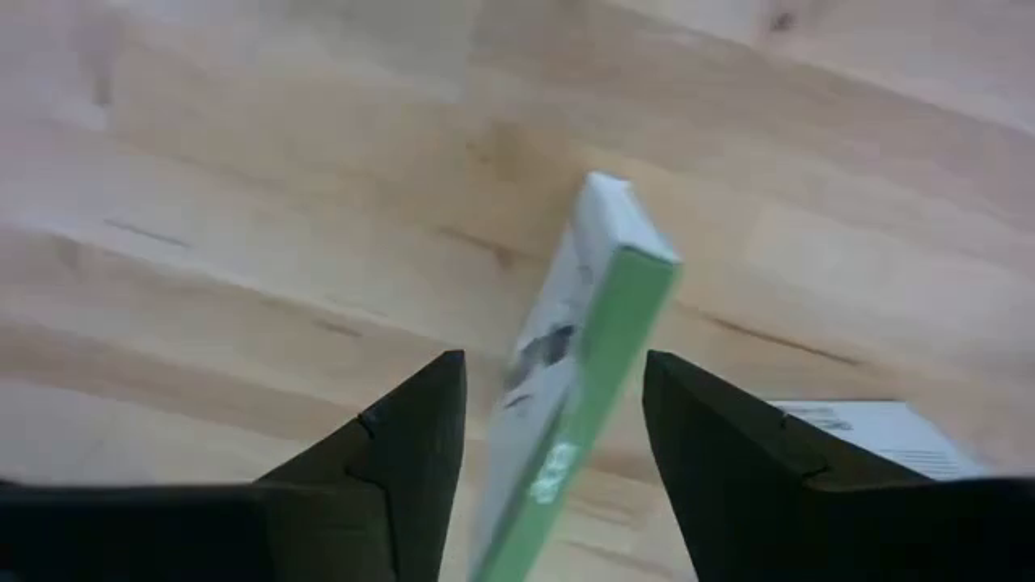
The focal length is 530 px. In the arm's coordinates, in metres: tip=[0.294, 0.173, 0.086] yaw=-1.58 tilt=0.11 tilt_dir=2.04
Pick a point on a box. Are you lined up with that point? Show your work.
Box: pixel (584, 364)
Where the gripper would land: (567, 352)
Gap right in the image ≈ 0.004 m
Gap up in the image ≈ -0.001 m
Image right, in the arm's axes = (cos(yaw), sin(yaw)) = (cos(-1.58), sin(-1.58)) = (-0.009, -1.000)
Image up, in the arm's axes = (-sin(yaw), cos(yaw)) = (1.000, -0.009)
Move = gap right × image right + gap up × image up = 0.004 × (-0.009, -1.000) + (-0.001) × (1.000, -0.009) = (-0.001, -0.004) m
Goal = tip + move = (0.294, 0.173) + (-0.001, -0.004) = (0.293, 0.169) m
Distance to move = √((-0.001)² + (-0.004)²) = 0.004 m
Lined up (within 0.02 m)? 0.004 < 0.02, so yes
